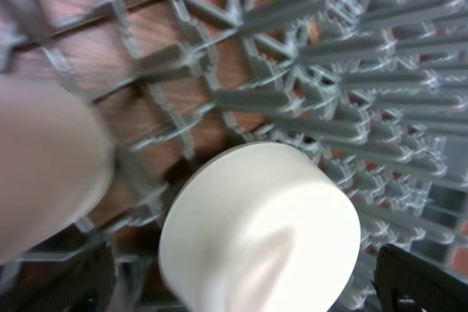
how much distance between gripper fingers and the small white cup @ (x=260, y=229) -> 4.3 cm.
